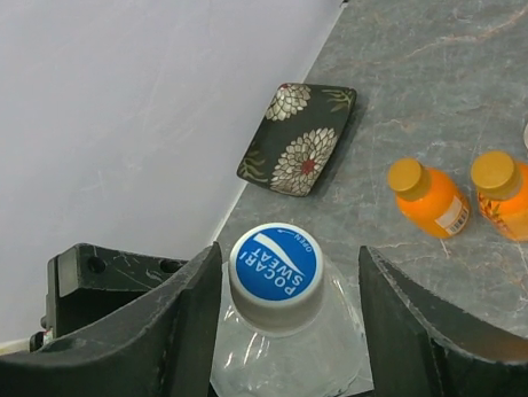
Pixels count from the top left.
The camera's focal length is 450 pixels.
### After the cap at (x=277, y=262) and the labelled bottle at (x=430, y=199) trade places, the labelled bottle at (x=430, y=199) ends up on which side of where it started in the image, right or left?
Left.

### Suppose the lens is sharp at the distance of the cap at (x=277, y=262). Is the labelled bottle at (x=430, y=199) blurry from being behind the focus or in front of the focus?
Behind the focus.

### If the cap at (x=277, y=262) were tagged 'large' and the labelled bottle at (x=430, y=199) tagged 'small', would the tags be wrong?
Yes.

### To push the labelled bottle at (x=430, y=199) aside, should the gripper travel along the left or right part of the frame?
Right.

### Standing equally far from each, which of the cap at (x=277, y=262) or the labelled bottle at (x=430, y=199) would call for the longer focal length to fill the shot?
The cap.

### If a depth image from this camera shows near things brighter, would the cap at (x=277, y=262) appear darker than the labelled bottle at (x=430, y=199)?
No.

